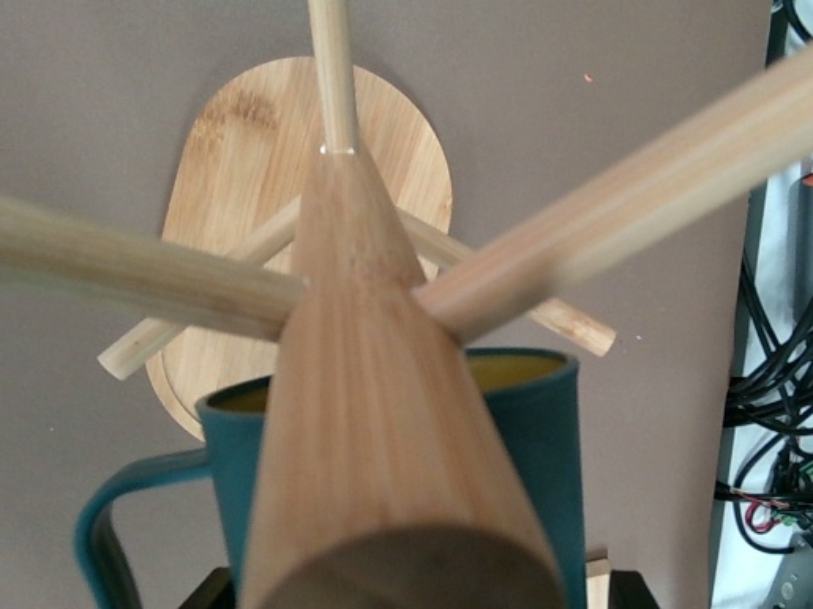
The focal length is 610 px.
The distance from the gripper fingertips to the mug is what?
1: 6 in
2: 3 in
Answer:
2
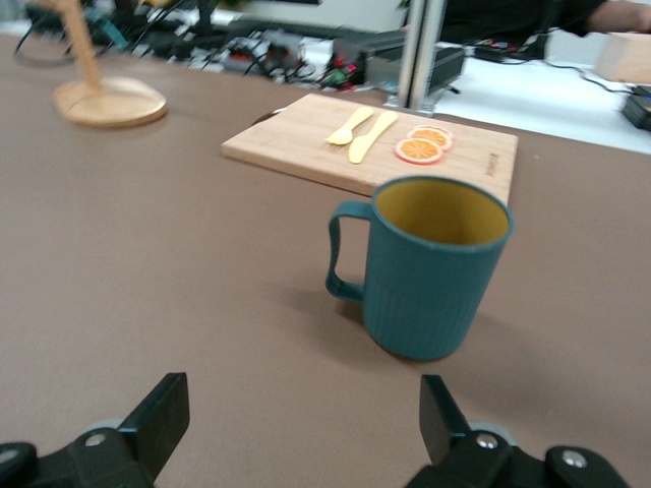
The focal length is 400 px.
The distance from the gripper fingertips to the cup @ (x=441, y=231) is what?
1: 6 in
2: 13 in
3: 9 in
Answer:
1
